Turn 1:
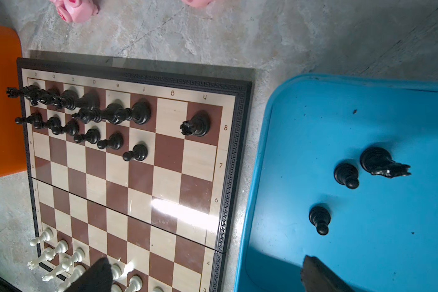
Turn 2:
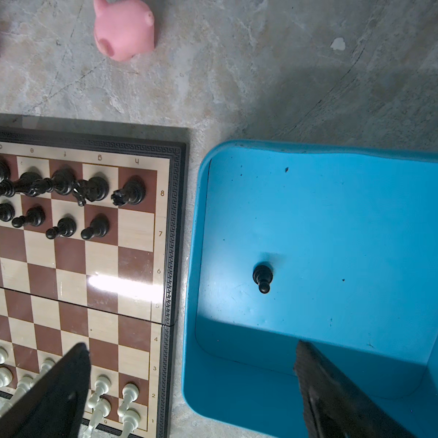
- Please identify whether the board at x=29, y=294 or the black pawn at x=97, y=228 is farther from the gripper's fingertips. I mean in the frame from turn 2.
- The board.
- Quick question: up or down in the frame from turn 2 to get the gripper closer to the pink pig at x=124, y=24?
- Up.
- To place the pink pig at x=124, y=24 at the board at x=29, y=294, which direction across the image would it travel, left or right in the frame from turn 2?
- Left.
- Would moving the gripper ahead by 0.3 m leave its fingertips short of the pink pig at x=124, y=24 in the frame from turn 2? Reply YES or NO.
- NO.
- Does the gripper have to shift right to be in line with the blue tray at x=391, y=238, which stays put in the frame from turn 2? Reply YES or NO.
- YES.
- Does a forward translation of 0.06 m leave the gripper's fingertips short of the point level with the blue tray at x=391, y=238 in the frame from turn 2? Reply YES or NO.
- YES.
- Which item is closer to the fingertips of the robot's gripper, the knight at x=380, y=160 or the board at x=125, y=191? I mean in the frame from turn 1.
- The knight.
